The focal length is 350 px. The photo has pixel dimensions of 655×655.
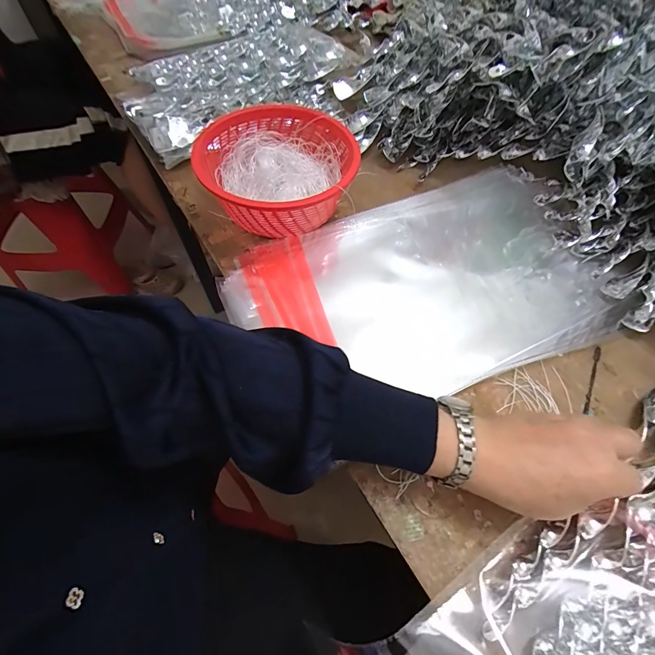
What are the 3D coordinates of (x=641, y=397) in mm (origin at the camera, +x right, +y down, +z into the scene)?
(308, 68, 342)

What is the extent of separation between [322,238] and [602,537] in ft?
1.238

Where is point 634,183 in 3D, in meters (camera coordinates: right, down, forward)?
(0.383, -0.180, 0.435)

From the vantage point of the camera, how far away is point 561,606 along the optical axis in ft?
0.825

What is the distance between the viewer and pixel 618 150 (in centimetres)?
39.0

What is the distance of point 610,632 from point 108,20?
3.487 feet

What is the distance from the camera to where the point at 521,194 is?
1.529 feet

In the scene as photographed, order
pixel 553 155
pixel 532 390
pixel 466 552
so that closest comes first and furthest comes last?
1. pixel 466 552
2. pixel 532 390
3. pixel 553 155

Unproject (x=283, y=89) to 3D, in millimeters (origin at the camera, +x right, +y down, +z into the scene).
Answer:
(-67, -358, 525)

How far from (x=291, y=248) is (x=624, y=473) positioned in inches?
13.79

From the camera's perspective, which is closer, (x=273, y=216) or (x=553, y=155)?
(x=273, y=216)

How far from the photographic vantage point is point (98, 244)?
1095 millimetres

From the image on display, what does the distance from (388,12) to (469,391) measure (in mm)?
704

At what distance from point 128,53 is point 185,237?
2.045 ft

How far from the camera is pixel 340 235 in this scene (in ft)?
1.364

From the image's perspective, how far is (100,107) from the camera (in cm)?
77.4

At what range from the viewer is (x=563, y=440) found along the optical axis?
0.247m

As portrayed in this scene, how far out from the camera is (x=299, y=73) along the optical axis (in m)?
0.532

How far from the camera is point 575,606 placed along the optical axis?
9.85 inches

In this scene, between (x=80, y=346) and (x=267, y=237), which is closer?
(x=80, y=346)

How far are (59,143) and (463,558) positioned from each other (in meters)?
1.015

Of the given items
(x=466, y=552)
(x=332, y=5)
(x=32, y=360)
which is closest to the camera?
(x=32, y=360)

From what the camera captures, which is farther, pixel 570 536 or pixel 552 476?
pixel 570 536
